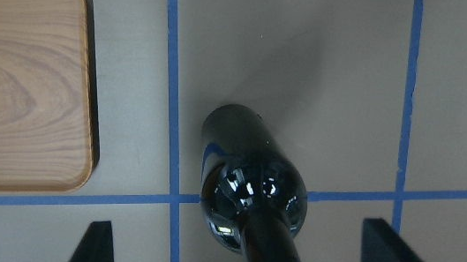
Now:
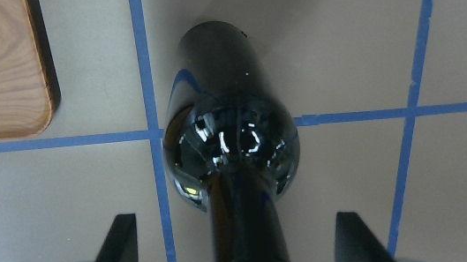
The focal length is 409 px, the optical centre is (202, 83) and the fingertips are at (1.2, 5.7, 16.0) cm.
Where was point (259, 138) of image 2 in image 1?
[278, 188]
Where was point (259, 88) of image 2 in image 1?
[276, 154]
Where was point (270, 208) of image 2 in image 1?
[289, 239]
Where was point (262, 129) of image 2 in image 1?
[280, 183]
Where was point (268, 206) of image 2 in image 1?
[288, 238]
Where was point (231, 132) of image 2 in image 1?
[256, 183]
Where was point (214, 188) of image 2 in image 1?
[244, 222]
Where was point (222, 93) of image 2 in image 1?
[247, 155]
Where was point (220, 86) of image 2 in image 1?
[245, 150]
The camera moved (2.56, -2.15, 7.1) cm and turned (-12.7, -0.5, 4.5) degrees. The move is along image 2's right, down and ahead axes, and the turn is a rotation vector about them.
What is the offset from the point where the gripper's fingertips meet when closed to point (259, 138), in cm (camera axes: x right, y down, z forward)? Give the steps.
Match in image 1: (278, 188)
Lens distortion: small
With the camera's turn undone = (278, 188) rotated by (12.7, 0.5, -4.5) degrees = (284, 89)
Parallax in y = 89 - 138 = -49 px
Pixels from centre = 89 - 83 = 6 px
Depth = (focal length * move down - pixels from centre * move ahead) / parallax = (409 * (-2.15) - 6 * 7.1) / (-49) = (-879.35 - 42.6) / (-49) = -921.95 / (-49) = 18.8 cm
Right of the camera = (x - centre x) * depth / focal length = (259 - 202) * 18.8 / 409 = 2.6 cm
Down from the camera = (y - centre y) * depth / focal length = (138 - 83) * 18.8 / 409 = 2.5 cm
From the fingertips = (right, down, depth) - fingertips = (2.6, 2.5, 18.8) - (1.2, 5.7, 16.0) = (1.4, -3.2, 2.8) cm
If I closed now, would that point be between the fingertips? no
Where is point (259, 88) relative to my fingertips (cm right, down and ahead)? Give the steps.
Match in image 1: (276, 154)
Lens distortion: small
With the camera's turn undone = (276, 154) rotated by (12.7, 0.5, -4.5) degrees = (281, 57)
Parallax in y = 57 - 88 = -31 px
Pixels from centre = 57 - 83 = -26 px
Depth = (focal length * move down - pixels from centre * move ahead) / parallax = (409 * (-2.15) - (-26) * 7.1) / (-31) = (-879.35 - (-184.6)) / (-31) = -694.75 / (-31) = 22.4 cm
Right of the camera = (x - centre x) * depth / focal length = (259 - 202) * 22.4 / 409 = 3.1 cm
Down from the camera = (y - centre y) * depth / focal length = (88 - 83) * 22.4 / 409 = 0.3 cm
From the fingertips = (right, down, depth) - fingertips = (3.1, 0.3, 22.4) - (1.2, 5.7, 16.0) = (1.9, -5.4, 6.4) cm
If I closed now, would that point be between the fingertips? no
